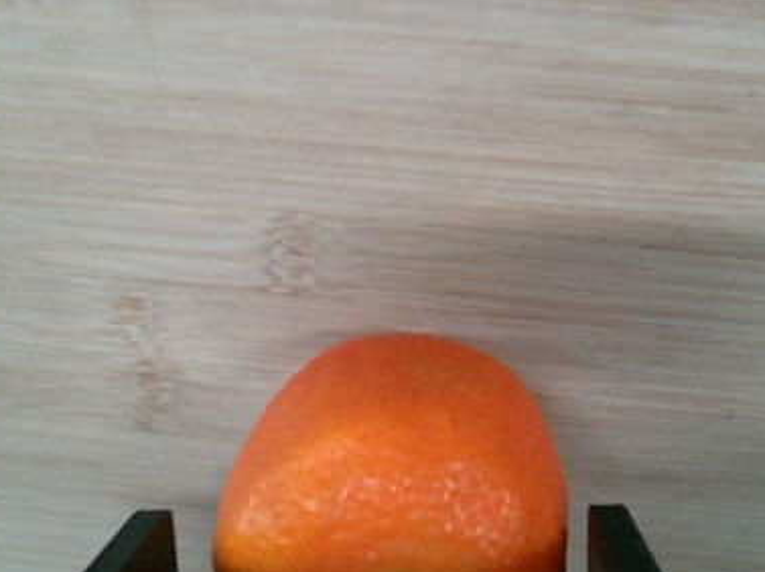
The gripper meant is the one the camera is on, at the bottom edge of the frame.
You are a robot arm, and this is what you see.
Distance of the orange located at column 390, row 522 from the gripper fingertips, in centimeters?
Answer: That's about 4.4 centimeters.
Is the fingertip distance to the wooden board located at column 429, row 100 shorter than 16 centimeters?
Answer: Yes
